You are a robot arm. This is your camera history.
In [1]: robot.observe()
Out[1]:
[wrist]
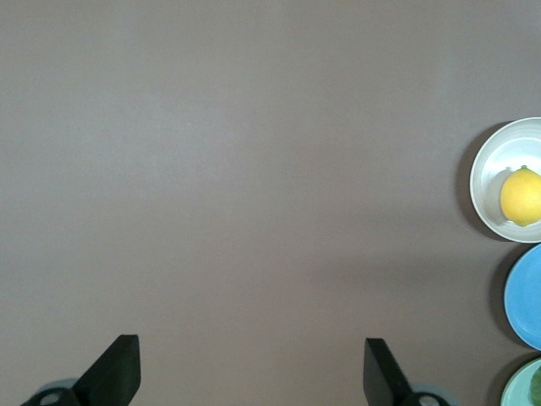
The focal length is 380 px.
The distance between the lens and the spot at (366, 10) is 24 inches.
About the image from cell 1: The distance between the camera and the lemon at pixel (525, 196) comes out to 22 inches.
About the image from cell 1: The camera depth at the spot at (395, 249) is 25 inches.
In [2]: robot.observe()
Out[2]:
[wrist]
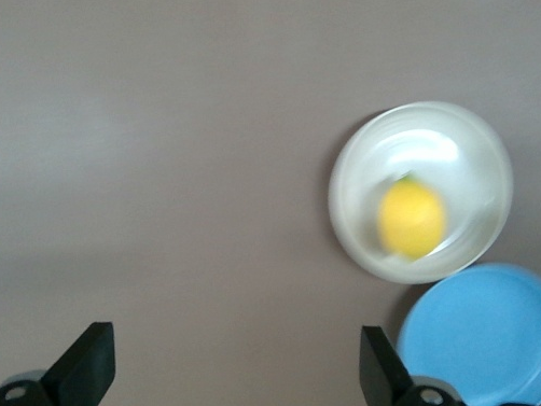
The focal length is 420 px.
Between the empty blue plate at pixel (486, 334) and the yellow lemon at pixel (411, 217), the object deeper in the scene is the empty blue plate.
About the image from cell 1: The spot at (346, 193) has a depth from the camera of 25 inches.
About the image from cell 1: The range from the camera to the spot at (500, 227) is 24 inches.
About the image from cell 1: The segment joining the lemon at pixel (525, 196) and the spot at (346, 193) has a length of 10 inches.
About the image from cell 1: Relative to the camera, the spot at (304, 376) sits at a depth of 26 inches.
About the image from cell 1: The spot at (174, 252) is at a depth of 25 inches.
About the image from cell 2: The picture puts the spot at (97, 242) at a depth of 19 inches.
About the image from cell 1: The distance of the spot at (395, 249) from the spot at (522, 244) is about 8 inches.
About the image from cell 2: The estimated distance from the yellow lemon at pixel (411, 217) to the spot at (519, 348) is 10 inches.
